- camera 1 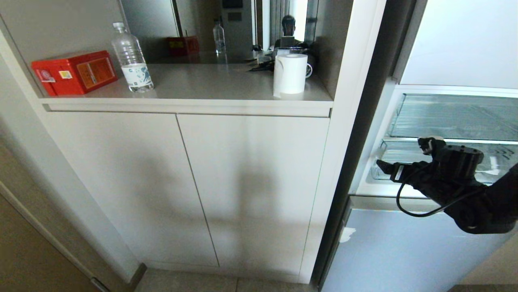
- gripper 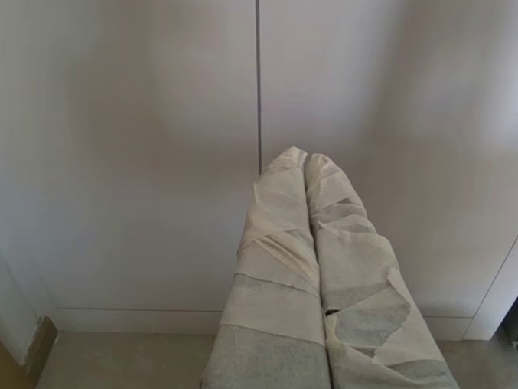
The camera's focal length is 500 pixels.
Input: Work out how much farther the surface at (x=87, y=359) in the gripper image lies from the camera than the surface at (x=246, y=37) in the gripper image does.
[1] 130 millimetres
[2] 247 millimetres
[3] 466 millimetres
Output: [3] 466 millimetres
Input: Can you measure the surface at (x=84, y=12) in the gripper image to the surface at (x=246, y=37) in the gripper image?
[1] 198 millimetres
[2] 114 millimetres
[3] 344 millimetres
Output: [1] 198 millimetres
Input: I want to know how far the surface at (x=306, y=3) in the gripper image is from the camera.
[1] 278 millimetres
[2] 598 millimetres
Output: [2] 598 millimetres
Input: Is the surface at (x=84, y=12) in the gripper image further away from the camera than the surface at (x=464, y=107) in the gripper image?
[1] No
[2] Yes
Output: [1] No
